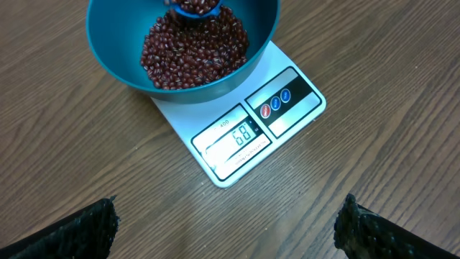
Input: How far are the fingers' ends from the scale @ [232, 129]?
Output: The fingertips are 6.2in from the scale @ [232, 129].
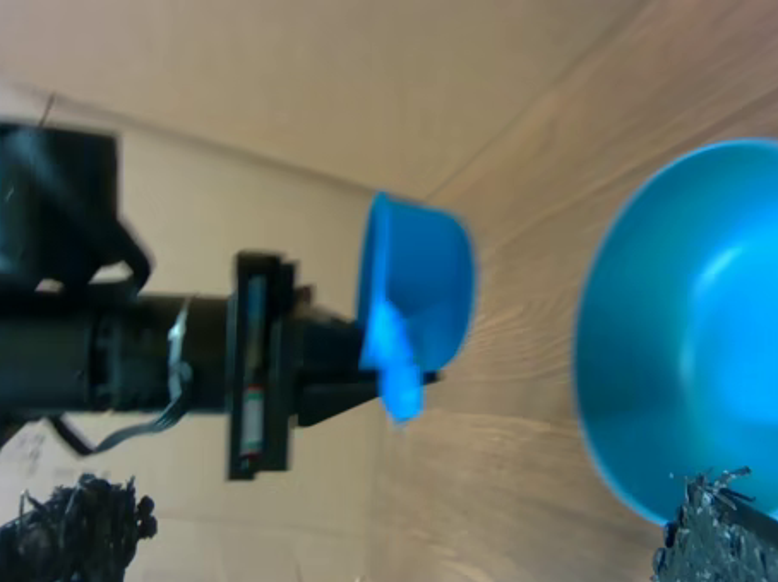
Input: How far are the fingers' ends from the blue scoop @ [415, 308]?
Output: The fingertips are 5.6in from the blue scoop @ [415, 308].
